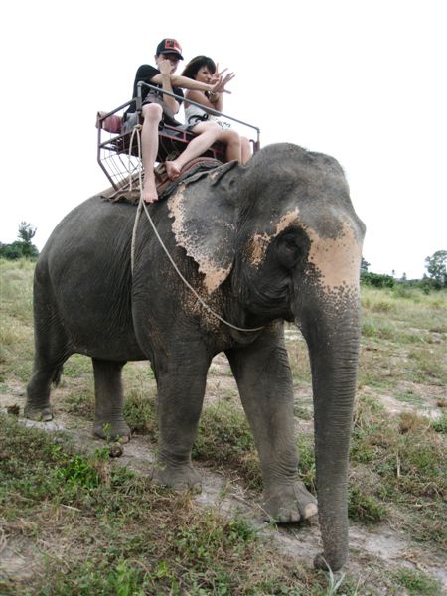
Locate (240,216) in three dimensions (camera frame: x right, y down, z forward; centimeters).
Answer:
(9, -44, 329)

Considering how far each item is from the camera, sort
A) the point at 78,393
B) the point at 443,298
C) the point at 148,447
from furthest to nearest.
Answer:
the point at 443,298 > the point at 78,393 > the point at 148,447

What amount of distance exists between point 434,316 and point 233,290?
12827 mm

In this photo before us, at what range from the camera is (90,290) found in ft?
14.1

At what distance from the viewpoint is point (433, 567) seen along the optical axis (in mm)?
3047

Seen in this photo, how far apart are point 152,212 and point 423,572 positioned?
8.29 feet

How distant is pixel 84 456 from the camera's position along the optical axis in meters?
3.74

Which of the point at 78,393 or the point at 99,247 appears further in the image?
the point at 78,393

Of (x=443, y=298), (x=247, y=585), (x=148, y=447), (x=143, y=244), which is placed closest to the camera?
(x=247, y=585)

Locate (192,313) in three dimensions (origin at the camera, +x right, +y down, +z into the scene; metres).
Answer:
(-0.18, 0.09, 3.42)

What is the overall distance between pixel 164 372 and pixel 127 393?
7.35ft

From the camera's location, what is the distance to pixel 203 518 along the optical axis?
9.64 feet

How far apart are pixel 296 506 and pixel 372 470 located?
0.90m

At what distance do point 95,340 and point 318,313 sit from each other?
6.97 ft

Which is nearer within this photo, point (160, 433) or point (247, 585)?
point (247, 585)

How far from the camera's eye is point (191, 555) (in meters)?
2.67

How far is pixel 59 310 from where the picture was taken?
486 centimetres

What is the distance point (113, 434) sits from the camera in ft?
15.3

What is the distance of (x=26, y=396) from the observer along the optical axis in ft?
17.6

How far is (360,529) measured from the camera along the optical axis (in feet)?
11.1

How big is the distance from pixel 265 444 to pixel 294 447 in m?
0.17

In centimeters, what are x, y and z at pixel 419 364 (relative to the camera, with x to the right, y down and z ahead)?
(257, 86, 795)
